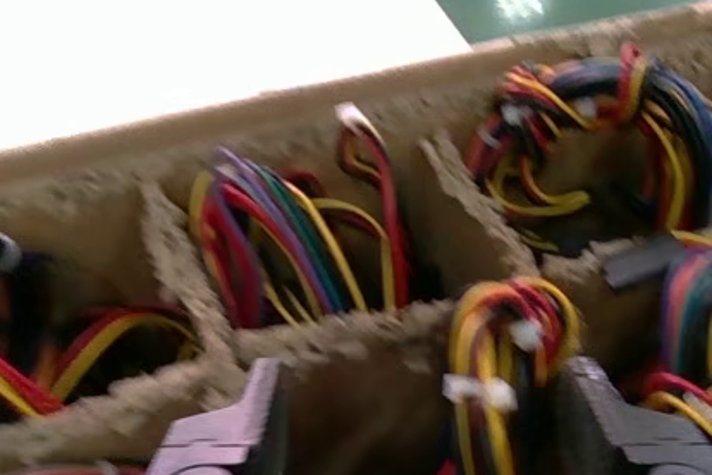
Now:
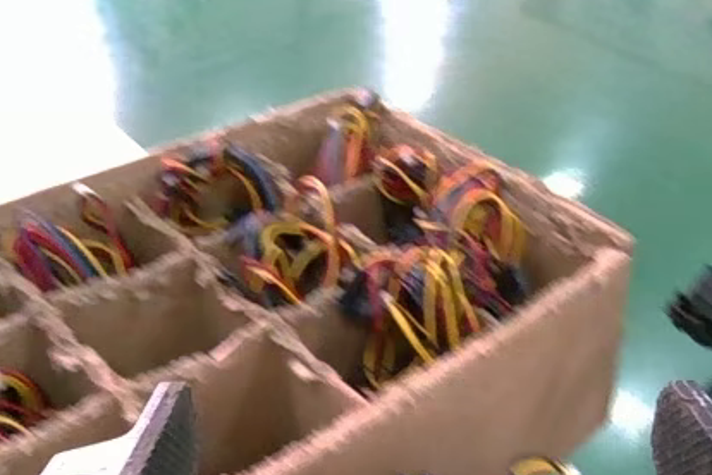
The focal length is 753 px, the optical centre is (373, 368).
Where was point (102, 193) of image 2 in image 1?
[383, 122]
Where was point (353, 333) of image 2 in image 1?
out of view
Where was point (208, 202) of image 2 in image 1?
[565, 156]
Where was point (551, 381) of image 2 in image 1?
out of view
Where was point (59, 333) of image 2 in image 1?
hidden
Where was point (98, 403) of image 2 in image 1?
out of view
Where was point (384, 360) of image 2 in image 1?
out of view
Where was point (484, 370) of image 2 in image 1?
out of view
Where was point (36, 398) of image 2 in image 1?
out of view
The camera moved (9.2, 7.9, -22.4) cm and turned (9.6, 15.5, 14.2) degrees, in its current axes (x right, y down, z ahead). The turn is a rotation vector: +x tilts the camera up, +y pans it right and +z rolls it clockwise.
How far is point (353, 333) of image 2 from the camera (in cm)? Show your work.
In image 1: out of view, so can't triangulate
Estimated depth: about 43.3 cm
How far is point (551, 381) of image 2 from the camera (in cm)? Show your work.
In image 1: out of view, so can't triangulate
Estimated depth: about 43.0 cm
